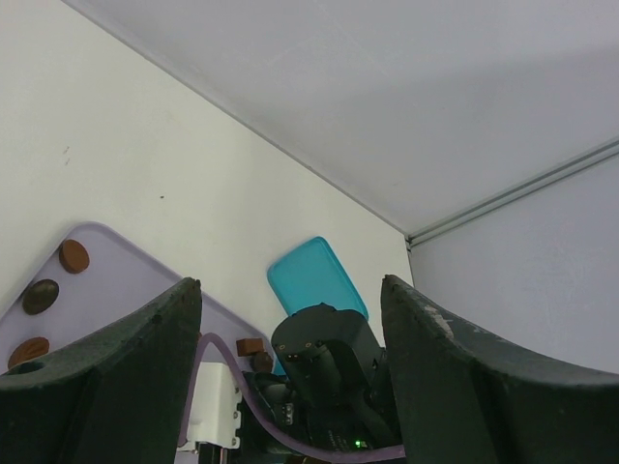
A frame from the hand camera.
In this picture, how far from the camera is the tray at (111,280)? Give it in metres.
0.450 m
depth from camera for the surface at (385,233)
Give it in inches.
39.5 in
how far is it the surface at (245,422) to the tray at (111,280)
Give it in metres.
0.221 m
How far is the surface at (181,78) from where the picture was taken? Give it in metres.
0.695 m
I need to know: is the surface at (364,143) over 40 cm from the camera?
yes
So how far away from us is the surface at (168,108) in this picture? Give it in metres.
0.635 m
